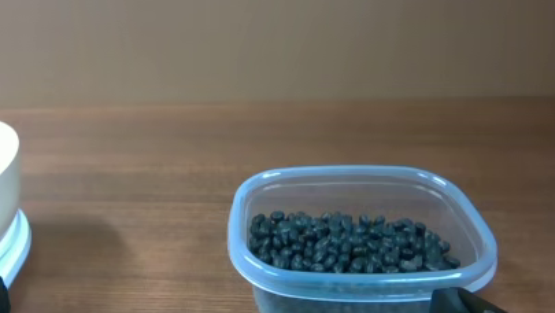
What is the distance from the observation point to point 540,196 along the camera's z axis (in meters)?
0.449

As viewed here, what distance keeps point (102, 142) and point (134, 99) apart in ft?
0.367

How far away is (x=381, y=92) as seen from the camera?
0.637m

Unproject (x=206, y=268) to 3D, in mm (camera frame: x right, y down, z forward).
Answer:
(-58, 90, 355)

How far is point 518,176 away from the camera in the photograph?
47.9cm

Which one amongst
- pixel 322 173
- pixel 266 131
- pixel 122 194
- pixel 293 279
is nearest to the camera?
pixel 293 279

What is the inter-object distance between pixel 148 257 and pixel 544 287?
0.303 m

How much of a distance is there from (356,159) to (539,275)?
19.8 centimetres

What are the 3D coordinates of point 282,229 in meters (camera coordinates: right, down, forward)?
(0.003, 0.050, 0.309)

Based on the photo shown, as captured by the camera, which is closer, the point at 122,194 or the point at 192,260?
the point at 192,260

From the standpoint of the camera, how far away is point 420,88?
63.7 cm

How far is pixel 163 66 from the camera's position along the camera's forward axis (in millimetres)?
595

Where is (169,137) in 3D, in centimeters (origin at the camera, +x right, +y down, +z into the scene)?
(-13.5, -2.3, 54.0)

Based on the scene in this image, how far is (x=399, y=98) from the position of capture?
0.643m

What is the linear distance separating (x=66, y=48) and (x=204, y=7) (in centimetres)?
20.0

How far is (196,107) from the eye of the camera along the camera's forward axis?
61.5 cm

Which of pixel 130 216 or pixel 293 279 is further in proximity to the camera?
pixel 130 216

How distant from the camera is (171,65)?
596 mm

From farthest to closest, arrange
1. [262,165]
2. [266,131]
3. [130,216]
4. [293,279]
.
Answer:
[266,131] → [262,165] → [130,216] → [293,279]

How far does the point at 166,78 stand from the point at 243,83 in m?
0.107

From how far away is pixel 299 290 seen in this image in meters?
0.251

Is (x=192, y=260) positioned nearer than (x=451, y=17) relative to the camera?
Yes

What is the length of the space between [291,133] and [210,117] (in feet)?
0.380
